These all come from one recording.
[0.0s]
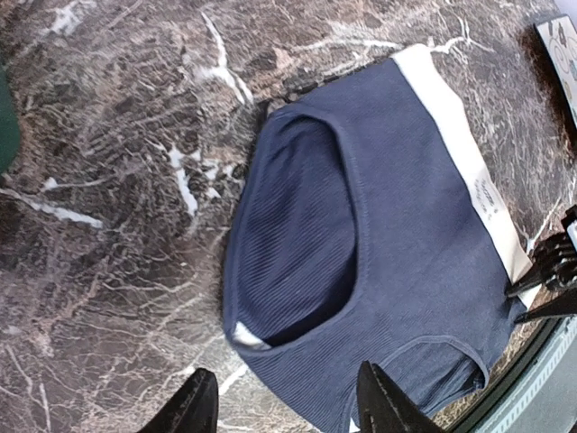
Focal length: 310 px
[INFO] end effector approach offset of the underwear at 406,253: 11.3 centimeters
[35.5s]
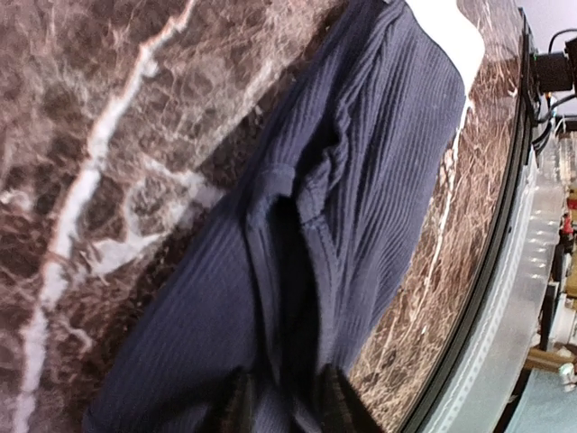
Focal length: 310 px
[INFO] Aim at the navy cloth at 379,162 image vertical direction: up
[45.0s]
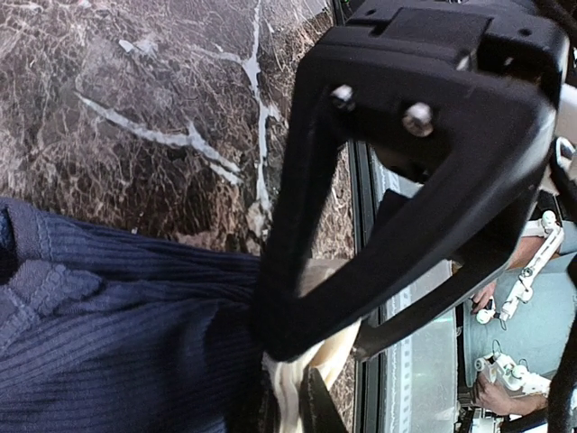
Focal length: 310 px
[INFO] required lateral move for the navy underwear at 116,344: left
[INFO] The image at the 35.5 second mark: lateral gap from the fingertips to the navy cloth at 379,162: 2.9 centimeters right
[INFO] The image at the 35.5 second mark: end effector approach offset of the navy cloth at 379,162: 3.3 centimeters
